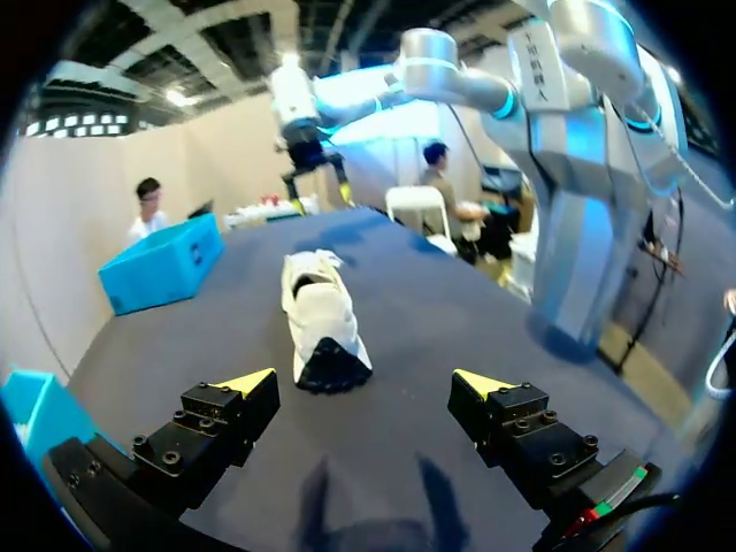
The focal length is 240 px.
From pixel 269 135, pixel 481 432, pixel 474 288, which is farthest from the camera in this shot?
pixel 269 135

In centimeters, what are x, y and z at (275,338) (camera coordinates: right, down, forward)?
(-13.6, 8.6, 34.3)

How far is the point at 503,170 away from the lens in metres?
2.038

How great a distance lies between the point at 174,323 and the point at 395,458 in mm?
467

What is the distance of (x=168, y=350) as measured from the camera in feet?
1.003

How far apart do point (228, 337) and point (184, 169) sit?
8.965 feet

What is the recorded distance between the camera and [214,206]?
87.01 inches

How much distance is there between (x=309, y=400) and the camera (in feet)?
0.796

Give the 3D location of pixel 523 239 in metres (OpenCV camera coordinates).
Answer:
(1.160, -0.308, 1.498)

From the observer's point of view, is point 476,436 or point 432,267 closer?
point 476,436

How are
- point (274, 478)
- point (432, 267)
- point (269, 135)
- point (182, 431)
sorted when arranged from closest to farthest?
point (182, 431), point (274, 478), point (432, 267), point (269, 135)

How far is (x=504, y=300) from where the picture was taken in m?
0.388

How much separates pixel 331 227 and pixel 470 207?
1756 millimetres

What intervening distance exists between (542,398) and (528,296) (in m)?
1.660

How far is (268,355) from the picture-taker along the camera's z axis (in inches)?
12.16

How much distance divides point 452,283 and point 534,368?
0.796ft

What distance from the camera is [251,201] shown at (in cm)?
225.9

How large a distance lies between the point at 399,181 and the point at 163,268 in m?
2.225

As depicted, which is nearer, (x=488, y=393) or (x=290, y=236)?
(x=488, y=393)

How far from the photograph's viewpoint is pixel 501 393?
72 mm

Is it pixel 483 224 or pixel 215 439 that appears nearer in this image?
pixel 215 439

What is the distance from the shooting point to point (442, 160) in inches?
70.24

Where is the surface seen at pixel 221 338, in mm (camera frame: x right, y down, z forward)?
(-237, 93, 341)
